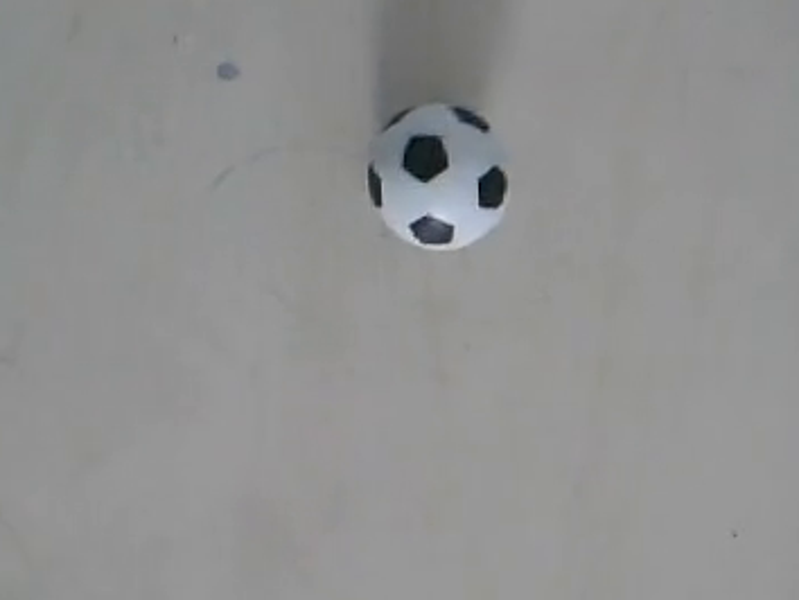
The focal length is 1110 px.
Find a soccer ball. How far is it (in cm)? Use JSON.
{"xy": [438, 161], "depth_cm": 26.0}
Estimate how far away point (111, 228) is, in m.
0.263
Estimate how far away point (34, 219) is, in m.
0.255
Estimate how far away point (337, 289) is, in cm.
28.8
